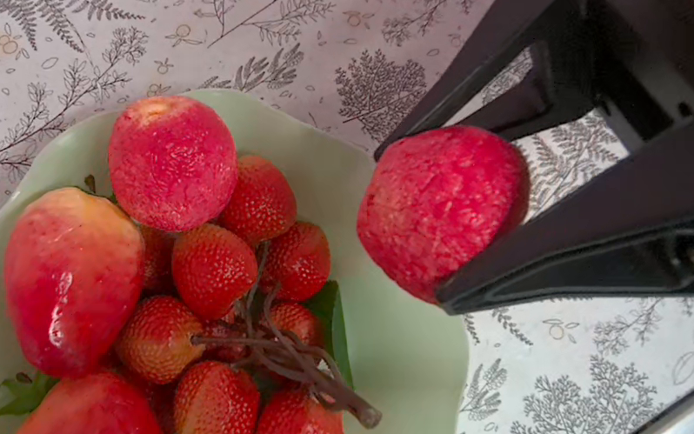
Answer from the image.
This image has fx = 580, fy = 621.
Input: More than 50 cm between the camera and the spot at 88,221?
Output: no
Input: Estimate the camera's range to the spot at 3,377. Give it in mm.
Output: about 229 mm
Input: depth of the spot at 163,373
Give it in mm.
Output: about 236 mm
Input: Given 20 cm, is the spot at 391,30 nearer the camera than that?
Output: no
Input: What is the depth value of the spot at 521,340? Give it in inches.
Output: about 13.3 in
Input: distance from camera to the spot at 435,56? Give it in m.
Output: about 0.366 m
